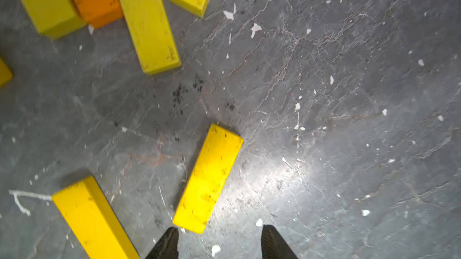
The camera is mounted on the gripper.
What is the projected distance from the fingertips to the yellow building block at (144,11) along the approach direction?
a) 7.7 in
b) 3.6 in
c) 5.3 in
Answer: b
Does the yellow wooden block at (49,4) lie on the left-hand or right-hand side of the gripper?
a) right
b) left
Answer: b
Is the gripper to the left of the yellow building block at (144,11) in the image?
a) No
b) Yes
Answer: a
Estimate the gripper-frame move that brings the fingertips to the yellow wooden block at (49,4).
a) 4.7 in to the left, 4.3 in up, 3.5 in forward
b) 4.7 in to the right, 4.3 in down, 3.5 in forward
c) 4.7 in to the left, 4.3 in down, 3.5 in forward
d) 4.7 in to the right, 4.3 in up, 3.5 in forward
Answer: a
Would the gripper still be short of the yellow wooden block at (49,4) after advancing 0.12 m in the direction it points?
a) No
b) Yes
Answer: a
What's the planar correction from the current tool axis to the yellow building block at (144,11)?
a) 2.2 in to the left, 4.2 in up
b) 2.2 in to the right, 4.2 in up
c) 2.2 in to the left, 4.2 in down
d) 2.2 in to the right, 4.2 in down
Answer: a
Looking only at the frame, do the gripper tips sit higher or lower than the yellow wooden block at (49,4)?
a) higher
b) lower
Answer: b
